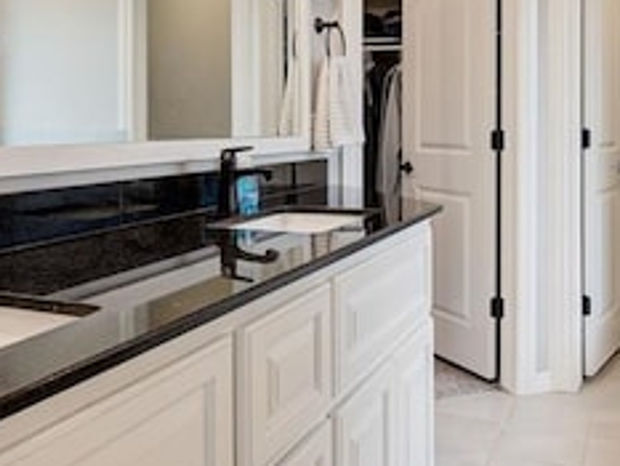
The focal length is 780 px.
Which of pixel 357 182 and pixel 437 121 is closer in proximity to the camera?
pixel 357 182

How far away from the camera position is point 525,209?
3.34m

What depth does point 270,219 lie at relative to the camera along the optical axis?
2.19 metres

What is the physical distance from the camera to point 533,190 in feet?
11.0

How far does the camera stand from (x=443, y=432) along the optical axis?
3.06 m

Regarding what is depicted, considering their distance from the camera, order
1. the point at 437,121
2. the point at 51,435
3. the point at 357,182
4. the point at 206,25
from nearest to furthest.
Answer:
1. the point at 51,435
2. the point at 206,25
3. the point at 357,182
4. the point at 437,121

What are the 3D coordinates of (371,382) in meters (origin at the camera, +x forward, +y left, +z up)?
(1.80, -0.14, -0.32)

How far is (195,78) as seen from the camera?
2106 mm

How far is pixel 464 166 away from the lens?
348 centimetres

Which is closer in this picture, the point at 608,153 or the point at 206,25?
the point at 206,25

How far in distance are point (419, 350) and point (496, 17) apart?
5.77ft

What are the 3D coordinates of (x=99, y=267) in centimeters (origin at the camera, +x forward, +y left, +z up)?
(135, 35, -5)

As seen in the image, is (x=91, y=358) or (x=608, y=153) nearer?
(x=91, y=358)

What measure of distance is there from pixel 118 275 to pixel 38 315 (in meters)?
0.20

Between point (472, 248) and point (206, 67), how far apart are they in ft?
5.83

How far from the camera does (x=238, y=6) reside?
2.26m

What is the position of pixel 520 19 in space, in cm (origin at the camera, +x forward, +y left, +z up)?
(319, -89, 91)

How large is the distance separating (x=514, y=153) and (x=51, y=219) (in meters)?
2.20

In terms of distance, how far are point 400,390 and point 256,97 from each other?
0.98 meters

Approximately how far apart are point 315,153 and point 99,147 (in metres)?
1.11

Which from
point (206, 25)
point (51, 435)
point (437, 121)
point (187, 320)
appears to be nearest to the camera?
point (51, 435)

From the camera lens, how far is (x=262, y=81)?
7.90 ft

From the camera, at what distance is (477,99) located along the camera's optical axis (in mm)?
3393
